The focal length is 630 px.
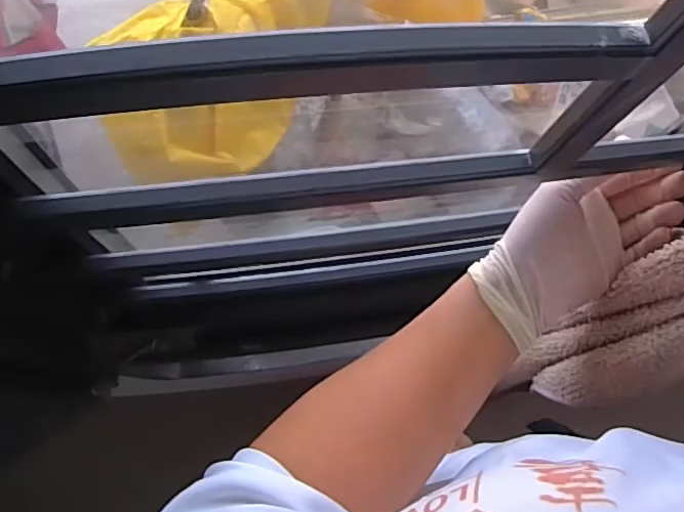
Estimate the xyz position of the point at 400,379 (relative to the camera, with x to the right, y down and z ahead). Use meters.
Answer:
(0.030, 0.068, 0.341)

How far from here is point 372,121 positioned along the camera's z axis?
127.4 centimetres

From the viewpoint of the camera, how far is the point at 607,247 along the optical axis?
38.7 cm

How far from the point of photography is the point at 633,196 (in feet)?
1.275

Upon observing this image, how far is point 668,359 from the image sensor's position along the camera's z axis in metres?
0.351

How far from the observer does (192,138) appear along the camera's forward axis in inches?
33.58

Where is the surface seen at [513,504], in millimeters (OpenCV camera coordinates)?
(58, 96, 221)

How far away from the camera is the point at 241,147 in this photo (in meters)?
0.885

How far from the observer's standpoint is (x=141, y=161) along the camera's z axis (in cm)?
82.9

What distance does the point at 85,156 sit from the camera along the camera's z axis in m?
1.966

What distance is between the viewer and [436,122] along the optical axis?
48.00 inches
